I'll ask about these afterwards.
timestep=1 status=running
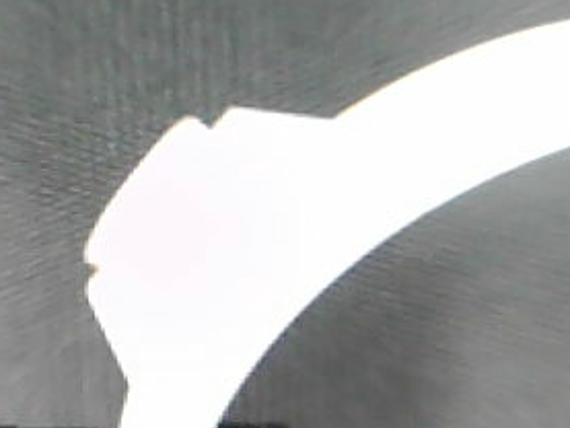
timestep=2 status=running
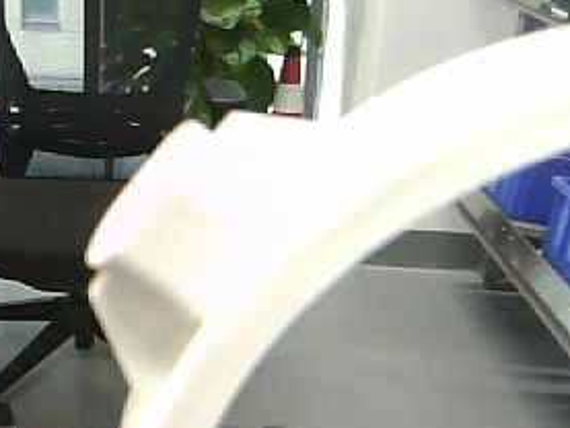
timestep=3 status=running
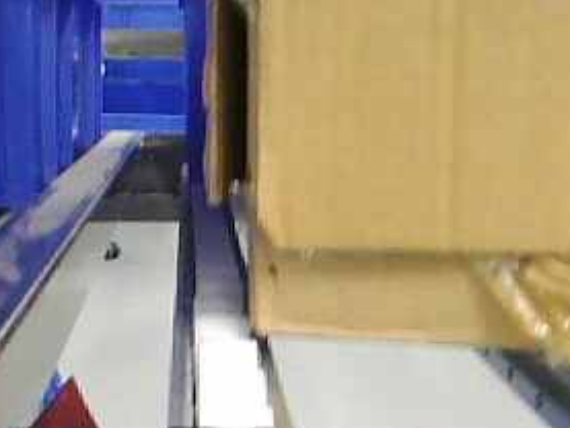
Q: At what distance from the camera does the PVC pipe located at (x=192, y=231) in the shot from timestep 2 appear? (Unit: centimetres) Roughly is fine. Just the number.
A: 9
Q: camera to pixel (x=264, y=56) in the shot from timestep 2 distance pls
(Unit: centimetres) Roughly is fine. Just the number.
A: 292
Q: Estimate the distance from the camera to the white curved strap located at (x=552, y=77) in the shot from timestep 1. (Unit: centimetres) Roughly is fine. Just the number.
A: 11
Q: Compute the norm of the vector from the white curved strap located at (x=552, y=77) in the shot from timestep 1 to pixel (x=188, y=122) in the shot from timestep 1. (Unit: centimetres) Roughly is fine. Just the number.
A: 7
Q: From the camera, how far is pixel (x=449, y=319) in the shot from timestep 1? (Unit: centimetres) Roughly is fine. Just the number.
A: 18
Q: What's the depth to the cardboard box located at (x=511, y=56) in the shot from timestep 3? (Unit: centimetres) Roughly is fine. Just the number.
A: 36
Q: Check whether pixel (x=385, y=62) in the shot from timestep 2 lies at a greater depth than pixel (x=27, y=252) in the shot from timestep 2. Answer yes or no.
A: yes
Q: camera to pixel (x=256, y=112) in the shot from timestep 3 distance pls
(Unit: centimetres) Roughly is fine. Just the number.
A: 37
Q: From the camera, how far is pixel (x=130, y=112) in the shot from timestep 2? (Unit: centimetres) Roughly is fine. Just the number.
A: 222
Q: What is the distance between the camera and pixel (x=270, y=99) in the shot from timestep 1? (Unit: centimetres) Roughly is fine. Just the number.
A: 17
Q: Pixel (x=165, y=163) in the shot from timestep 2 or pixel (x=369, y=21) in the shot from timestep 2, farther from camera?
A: pixel (x=369, y=21) in the shot from timestep 2
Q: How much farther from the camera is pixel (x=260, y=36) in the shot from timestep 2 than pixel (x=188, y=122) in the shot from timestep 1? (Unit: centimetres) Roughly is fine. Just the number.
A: 273
